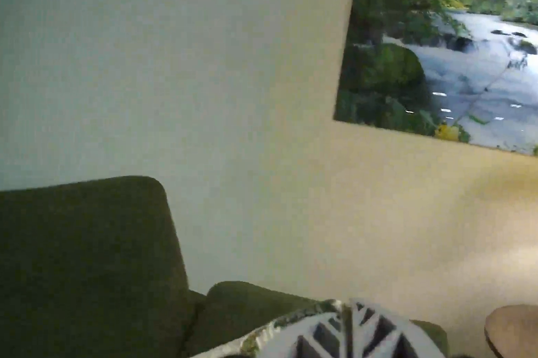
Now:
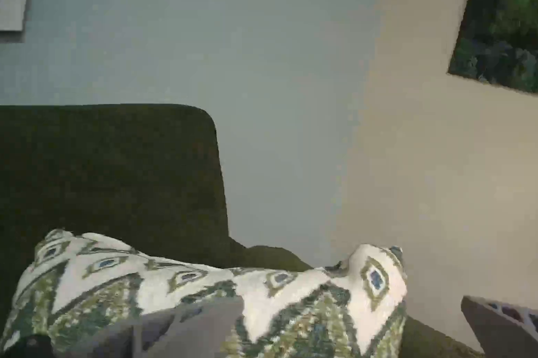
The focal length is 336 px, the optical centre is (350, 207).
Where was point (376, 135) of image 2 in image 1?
[280, 176]
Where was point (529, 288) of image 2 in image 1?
[424, 283]
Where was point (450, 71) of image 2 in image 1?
[335, 118]
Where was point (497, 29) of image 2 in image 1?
[369, 82]
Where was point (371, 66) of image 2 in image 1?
[267, 117]
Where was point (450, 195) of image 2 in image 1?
[350, 219]
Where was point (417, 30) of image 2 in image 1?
[304, 85]
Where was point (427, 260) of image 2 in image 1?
[340, 277]
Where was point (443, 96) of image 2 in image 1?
[332, 138]
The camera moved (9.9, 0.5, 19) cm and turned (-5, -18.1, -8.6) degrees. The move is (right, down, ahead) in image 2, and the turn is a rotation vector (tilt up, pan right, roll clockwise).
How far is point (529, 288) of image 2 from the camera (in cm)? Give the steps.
In image 1: (424, 283)
Lens distortion: too large to triangulate
Depth ≈ 119.3 cm
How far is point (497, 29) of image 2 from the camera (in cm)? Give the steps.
In image 1: (369, 82)
Lens distortion: too large to triangulate
Depth ≈ 110.2 cm
